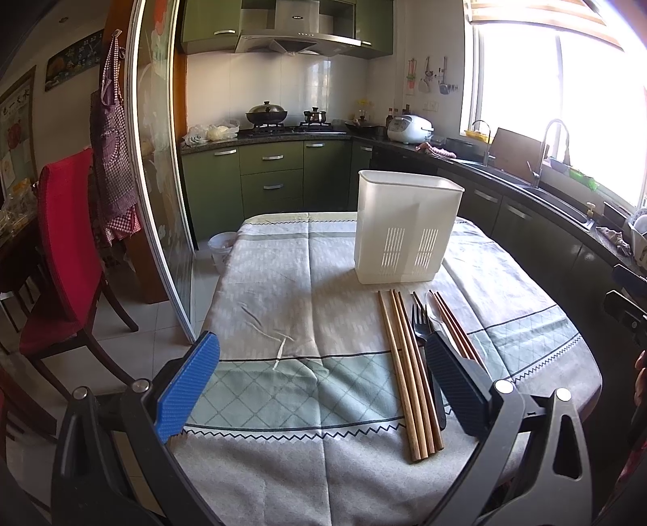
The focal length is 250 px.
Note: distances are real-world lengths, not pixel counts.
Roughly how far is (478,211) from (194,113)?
2194 millimetres

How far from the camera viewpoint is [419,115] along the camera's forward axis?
5.565ft

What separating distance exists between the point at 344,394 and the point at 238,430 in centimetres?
11.2

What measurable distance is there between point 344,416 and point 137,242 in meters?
1.338

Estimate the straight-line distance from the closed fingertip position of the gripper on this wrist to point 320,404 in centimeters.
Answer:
13.5

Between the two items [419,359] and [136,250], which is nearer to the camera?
[419,359]

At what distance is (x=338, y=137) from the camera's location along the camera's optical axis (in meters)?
1.731

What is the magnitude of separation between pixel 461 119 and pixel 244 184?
167.4cm

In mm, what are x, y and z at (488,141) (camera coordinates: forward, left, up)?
(1214, -1103, 819)

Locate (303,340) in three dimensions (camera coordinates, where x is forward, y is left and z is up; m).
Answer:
(0.285, 0.021, -0.089)

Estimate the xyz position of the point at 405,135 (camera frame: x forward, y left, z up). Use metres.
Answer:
(1.463, -0.575, 0.881)

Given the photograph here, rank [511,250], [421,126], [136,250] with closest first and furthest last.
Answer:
[511,250] → [136,250] → [421,126]

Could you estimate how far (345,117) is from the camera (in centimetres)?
218.3

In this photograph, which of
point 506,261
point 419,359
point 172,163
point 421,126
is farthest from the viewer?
point 421,126

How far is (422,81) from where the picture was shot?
59.90 inches

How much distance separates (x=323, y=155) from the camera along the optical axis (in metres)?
1.776

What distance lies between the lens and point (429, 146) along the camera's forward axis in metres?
1.131

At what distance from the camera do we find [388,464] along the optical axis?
0.161m

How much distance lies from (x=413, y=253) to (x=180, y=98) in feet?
7.041

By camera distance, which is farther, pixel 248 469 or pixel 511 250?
pixel 511 250

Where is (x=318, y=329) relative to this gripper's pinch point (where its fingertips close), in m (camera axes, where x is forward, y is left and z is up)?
(0.172, 0.004, -0.044)

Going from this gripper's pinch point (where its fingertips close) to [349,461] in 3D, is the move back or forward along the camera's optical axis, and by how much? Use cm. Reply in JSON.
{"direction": "forward", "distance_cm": 3.5}

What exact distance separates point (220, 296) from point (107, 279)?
190.0cm

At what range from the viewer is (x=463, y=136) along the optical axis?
4.627ft

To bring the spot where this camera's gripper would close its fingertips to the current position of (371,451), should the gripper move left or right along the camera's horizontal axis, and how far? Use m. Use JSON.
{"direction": "right", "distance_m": 0.045}

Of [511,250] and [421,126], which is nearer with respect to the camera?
[511,250]

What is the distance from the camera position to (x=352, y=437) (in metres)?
0.189
